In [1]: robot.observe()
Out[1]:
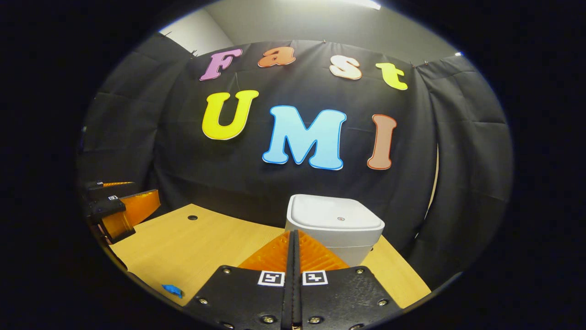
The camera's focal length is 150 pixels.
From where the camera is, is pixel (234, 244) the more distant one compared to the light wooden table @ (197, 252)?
Yes
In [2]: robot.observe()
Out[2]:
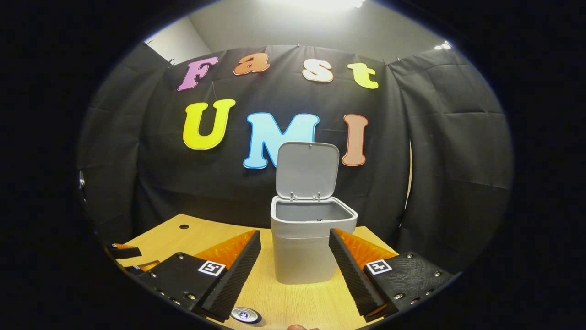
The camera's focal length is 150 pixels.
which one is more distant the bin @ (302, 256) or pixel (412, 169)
Pixel (412, 169)
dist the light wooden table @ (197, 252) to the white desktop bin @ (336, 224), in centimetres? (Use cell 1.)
Approx. 45.6 cm
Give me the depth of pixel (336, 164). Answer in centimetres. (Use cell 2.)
Approx. 45.0 cm
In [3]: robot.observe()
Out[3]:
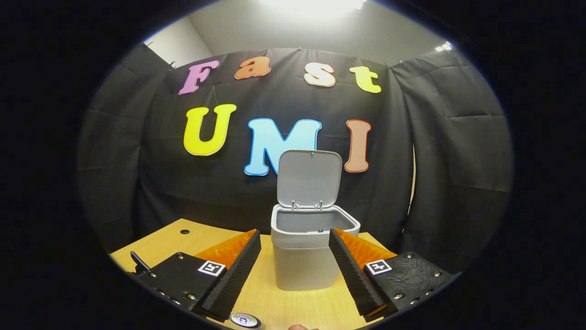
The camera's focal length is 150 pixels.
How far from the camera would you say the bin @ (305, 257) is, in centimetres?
Approx. 25.7 cm
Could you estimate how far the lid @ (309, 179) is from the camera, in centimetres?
Approx. 43.5 cm
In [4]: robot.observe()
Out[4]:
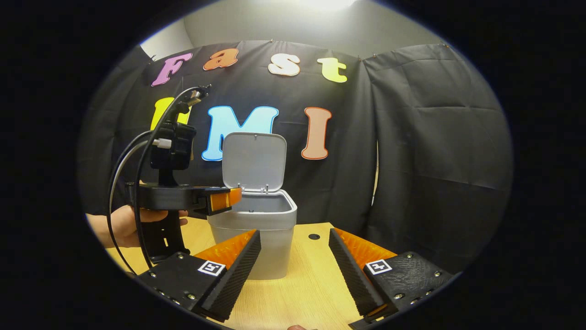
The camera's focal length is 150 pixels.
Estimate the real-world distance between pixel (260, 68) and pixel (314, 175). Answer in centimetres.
Approx. 74.6 cm
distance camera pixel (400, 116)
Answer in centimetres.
Approx. 58.1 cm
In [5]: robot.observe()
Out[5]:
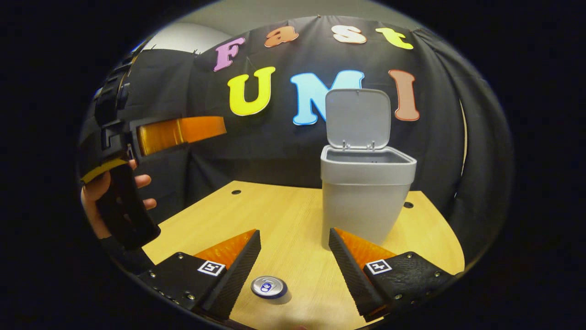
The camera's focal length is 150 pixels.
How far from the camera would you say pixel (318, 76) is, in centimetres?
Approx. 54.4 cm
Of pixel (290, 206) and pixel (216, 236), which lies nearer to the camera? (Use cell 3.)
Pixel (290, 206)
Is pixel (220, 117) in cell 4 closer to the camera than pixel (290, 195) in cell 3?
No
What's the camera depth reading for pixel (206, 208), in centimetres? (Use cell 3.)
Approx. 66.1 cm
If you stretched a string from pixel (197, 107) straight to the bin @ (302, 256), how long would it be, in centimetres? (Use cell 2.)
Approx. 88.8 cm
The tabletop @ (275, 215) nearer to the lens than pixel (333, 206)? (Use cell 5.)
No
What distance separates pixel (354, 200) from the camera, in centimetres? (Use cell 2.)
Approx. 75.8 cm
